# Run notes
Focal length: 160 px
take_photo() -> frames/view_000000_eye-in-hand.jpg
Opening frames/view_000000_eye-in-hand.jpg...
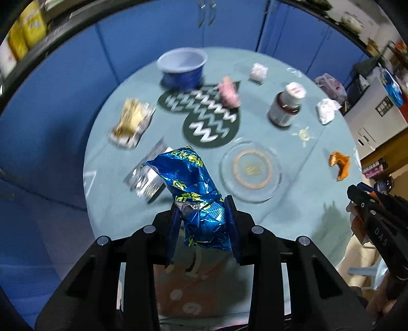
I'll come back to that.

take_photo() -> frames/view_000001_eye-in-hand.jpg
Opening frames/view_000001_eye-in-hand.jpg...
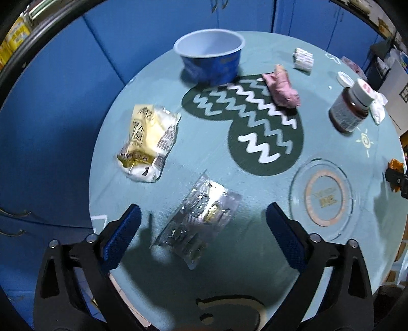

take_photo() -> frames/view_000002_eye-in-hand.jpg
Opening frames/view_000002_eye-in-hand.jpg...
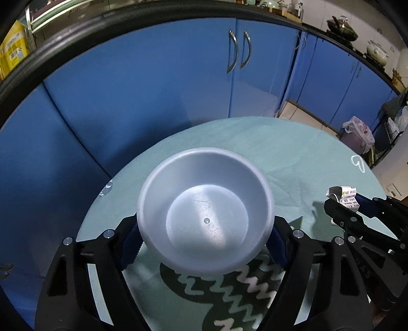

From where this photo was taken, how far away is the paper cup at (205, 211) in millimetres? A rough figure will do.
120
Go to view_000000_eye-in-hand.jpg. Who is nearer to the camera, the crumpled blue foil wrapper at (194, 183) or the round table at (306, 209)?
crumpled blue foil wrapper
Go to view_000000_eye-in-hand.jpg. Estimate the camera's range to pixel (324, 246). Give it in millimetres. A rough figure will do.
161
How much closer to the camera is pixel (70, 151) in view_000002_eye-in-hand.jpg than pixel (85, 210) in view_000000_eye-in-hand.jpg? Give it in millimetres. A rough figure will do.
289
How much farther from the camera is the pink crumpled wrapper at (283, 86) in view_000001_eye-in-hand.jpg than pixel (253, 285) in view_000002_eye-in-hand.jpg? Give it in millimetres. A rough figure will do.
27
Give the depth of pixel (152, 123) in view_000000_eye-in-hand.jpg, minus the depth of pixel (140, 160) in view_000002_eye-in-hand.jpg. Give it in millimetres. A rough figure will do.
34
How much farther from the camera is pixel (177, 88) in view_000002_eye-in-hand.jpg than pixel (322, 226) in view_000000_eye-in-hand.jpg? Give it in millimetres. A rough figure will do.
85
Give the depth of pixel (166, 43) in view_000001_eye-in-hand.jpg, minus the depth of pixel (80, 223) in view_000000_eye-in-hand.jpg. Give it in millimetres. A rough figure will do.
-153
